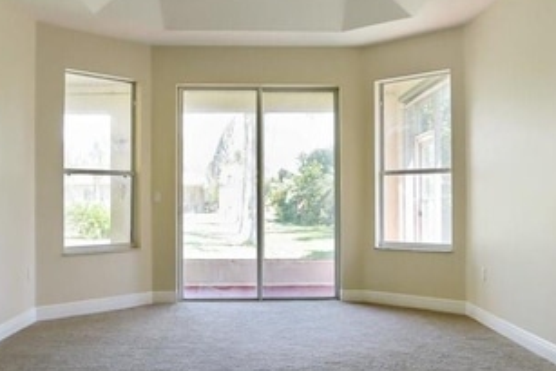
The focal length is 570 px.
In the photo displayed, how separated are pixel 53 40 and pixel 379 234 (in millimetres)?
3545

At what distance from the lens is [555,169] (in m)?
3.66

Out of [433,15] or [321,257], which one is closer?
[433,15]

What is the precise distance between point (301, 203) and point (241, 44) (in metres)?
1.70

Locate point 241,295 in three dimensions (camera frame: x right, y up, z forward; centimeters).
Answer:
(-38, -113, 579)

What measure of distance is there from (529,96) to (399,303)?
7.80ft

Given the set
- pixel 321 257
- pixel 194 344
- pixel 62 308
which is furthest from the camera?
pixel 321 257

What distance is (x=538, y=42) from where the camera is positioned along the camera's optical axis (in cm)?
384

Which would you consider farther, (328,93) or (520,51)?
(328,93)

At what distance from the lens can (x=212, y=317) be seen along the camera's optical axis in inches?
195

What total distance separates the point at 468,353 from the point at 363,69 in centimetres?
304

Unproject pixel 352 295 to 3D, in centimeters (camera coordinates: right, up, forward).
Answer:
(74, -112, 575)

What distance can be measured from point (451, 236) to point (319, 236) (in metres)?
1.32

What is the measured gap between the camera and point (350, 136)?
227 inches

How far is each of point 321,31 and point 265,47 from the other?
71cm

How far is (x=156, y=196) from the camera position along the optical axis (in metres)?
5.59

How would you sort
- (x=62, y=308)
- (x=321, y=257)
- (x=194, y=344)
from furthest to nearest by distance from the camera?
(x=321, y=257) > (x=62, y=308) > (x=194, y=344)

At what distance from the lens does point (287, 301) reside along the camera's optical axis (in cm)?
568

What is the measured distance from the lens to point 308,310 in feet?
17.2

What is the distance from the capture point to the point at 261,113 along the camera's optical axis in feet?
19.0

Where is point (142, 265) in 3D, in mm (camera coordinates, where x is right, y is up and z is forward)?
(-1341, -784, 5528)

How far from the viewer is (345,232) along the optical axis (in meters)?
5.74

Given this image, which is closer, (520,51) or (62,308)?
(520,51)
